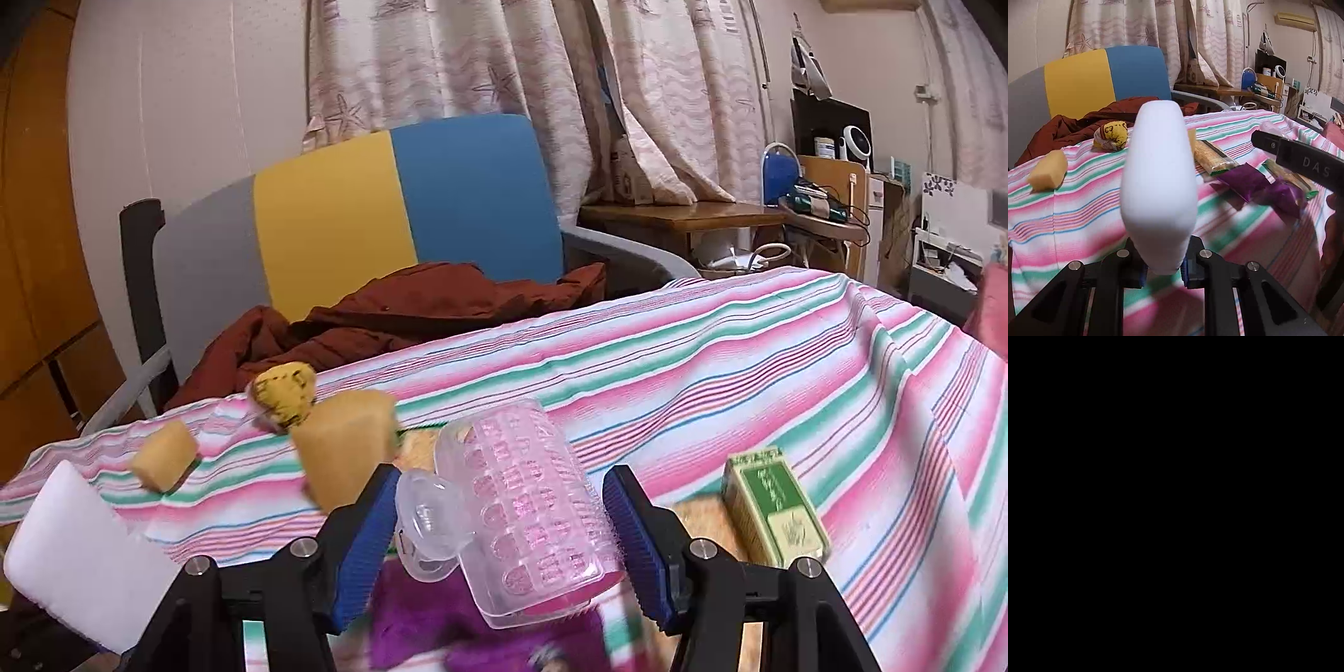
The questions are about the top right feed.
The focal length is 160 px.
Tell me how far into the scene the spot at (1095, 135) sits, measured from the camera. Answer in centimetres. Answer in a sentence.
Relative to the camera, the spot at (1095, 135) sits at a depth of 25.7 centimetres.
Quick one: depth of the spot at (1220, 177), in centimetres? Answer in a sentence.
From where the picture was taken, the spot at (1220, 177) is about 20.1 centimetres away.
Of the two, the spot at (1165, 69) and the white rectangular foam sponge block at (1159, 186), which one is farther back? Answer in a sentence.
Ranking the spot at (1165, 69) and the white rectangular foam sponge block at (1159, 186) by depth, the farther comes out as the spot at (1165, 69).
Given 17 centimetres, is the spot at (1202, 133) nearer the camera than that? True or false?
false
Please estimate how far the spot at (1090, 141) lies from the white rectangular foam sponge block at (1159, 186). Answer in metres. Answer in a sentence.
From the spot at (1090, 141) to the white rectangular foam sponge block at (1159, 186) it is 0.349 metres.
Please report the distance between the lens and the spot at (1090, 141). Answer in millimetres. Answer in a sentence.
In camera coordinates, the spot at (1090, 141) has a depth of 326 millimetres.
